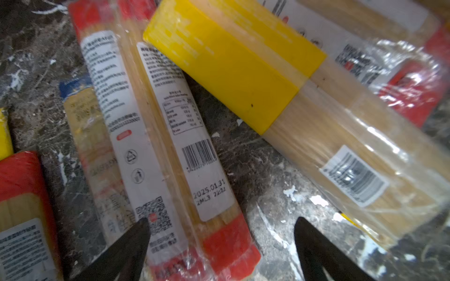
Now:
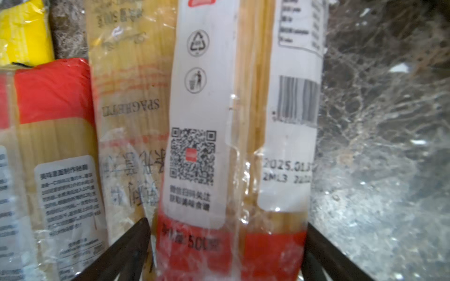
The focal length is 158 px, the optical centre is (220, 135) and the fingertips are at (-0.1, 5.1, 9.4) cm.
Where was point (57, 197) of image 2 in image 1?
[12, 254]
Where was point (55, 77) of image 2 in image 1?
[6, 170]
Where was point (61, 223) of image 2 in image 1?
[17, 272]
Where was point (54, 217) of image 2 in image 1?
[10, 269]
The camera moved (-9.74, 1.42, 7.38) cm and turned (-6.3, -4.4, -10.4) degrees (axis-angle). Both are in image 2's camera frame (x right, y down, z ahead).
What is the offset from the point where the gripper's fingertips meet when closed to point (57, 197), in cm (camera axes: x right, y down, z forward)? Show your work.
Match in image 1: (12, 254)
Lens distortion: small
With the camera's turn undone = (12, 254) rotated by (6.3, 4.4, 10.4) degrees = (39, 188)
Shift in x = 39 - 57 = -18 px
Pixels from centre = 39 - 220 = -181 px
Depth = (focal length * move right - pixels from centre * move ahead) / shift = (158 * (-9.74) - (-181) * 7.38) / (-18) = (-1538.92 - (-1335.78)) / (-18) = -203.14 / (-18) = 11.3 cm
Right of the camera ~ -11.7 cm
Down from the camera ~ 4.1 cm
Offset = (right, down, depth) - fingertips = (-11.7, 4.1, 11.3) - (-0.1, 5.1, 9.4) = (-11.6, -1.0, 1.9) cm
Would the fingertips close on that exact spot? no
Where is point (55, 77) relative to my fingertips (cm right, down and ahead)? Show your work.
Match in image 1: (6, 170)
Lens distortion: small, but non-square pixels can throw off triangulation
Depth by eye ~ 12.0 cm
Right of the camera ~ -12.6 cm
Down from the camera ~ -4.1 cm
Offset = (right, down, depth) - fingertips = (-12.6, -4.1, 12.0) - (-0.1, 5.1, 9.4) = (-12.5, -9.2, 2.6) cm
Would the fingertips close on that exact spot? no
